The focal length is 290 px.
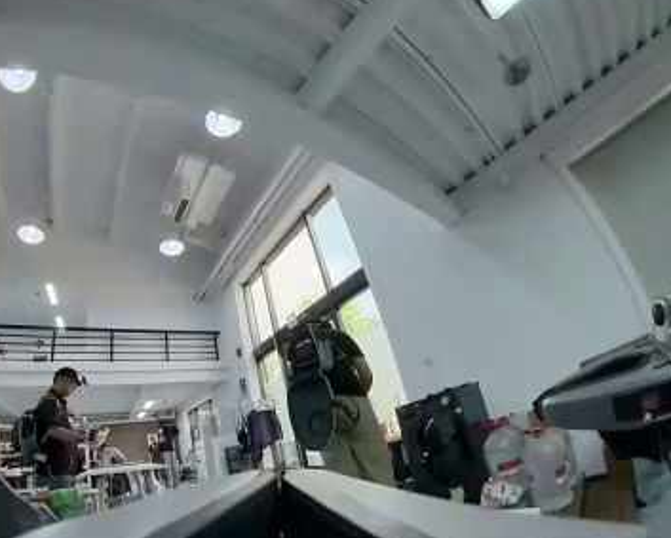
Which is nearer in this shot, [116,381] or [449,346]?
[449,346]

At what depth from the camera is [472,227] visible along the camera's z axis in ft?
9.89

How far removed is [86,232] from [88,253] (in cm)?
56.4

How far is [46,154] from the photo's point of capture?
12.007 ft

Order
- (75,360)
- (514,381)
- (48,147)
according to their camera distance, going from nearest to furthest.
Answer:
1. (514,381)
2. (48,147)
3. (75,360)

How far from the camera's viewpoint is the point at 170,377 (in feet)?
17.81

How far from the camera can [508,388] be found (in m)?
2.42

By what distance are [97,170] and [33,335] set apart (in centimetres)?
376.9

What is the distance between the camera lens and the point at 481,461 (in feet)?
5.78

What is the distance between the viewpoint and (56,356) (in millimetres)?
4060

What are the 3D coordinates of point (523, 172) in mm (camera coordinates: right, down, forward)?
(1865, -1009, 2720)

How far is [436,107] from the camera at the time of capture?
2146 millimetres

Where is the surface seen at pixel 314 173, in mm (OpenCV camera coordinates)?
(-337, -1690, 5127)

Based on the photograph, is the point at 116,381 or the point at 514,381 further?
the point at 116,381

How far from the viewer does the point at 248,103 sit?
1.43 meters

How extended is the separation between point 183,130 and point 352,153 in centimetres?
420.0

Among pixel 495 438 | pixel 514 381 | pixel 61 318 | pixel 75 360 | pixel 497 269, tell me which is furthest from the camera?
pixel 61 318

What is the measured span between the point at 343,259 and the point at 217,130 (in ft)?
9.31

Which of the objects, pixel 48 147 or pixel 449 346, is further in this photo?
pixel 48 147

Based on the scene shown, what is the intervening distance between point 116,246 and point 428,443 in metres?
7.61

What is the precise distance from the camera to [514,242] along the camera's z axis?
2.69 meters

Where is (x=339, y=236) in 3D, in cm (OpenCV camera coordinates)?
(6.9, -55.3, 499.5)

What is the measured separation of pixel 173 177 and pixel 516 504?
6.17 meters
